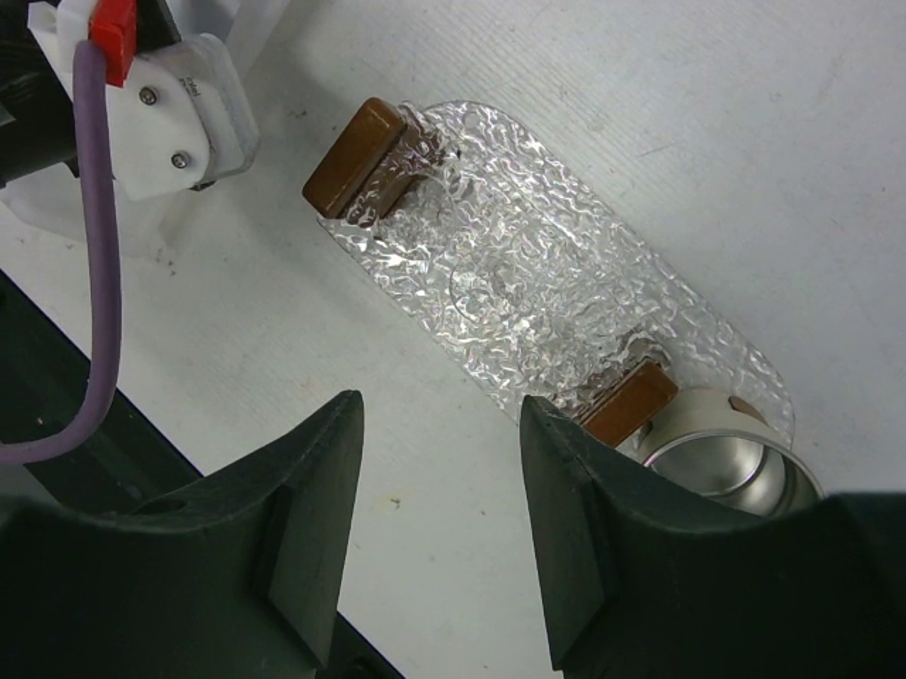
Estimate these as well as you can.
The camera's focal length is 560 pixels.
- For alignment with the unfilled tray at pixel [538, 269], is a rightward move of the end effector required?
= yep
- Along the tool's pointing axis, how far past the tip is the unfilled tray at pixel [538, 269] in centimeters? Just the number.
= 15.5
